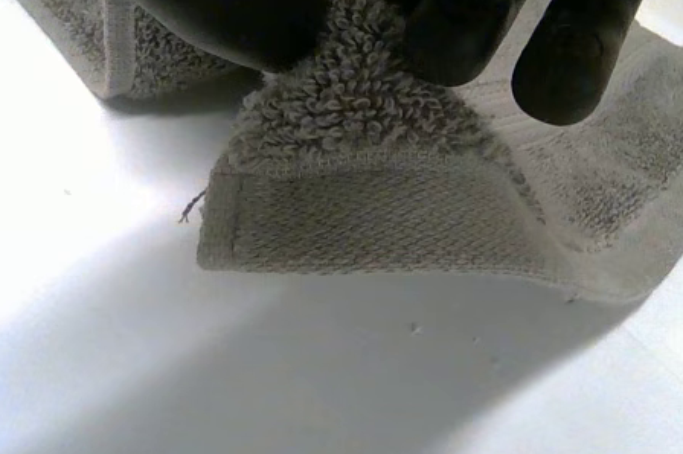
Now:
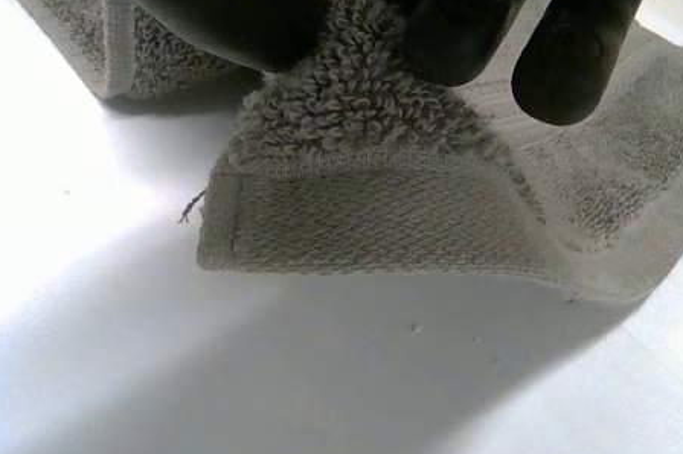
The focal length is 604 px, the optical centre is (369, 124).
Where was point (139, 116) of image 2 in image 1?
moved
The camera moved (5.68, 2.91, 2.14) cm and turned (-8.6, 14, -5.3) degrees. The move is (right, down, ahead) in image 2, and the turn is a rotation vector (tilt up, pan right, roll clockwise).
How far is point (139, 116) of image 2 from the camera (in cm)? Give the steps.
Same point in image 1: it moved, so can't triangulate
Estimated depth ≈ 18.6 cm
